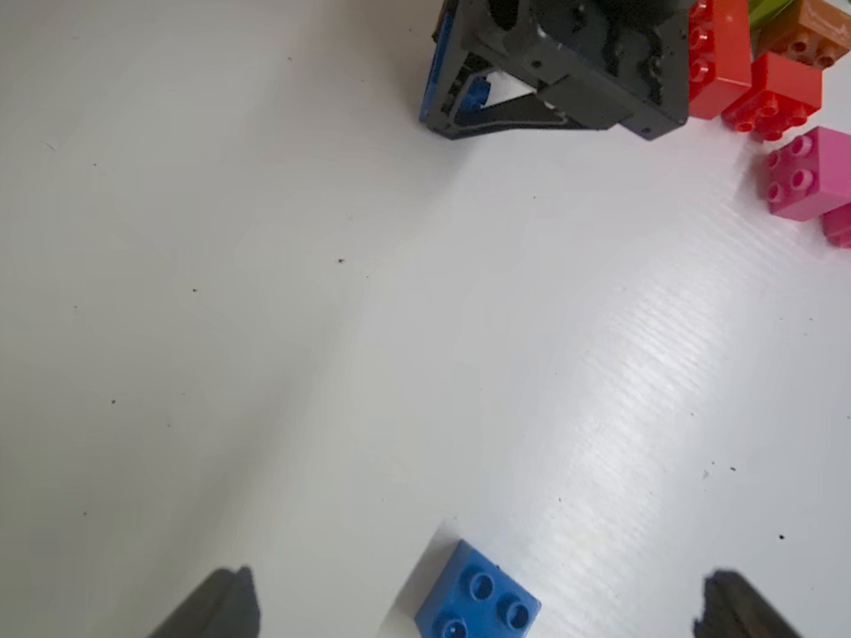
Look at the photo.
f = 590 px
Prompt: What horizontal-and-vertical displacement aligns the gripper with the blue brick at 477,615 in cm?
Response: right: 0.0, down: 10.8

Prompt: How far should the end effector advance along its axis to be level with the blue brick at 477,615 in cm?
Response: 7.1

